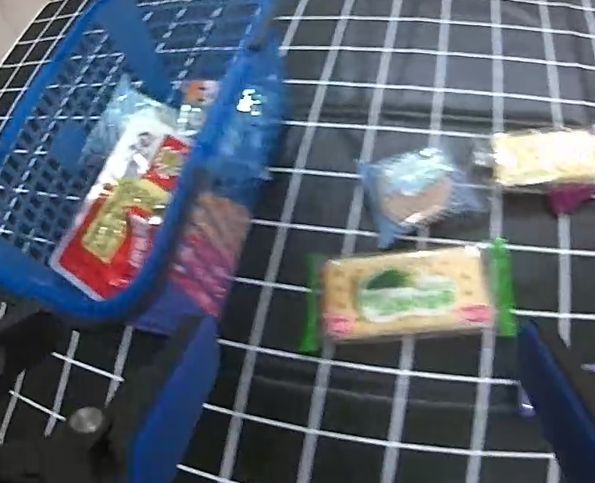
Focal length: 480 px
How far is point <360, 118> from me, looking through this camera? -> 0.381 meters
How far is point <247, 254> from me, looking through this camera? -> 0.351 meters
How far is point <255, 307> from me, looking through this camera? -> 0.331 meters
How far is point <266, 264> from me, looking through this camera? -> 0.344 meters
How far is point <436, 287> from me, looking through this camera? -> 0.292 meters
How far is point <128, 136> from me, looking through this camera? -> 0.354 meters
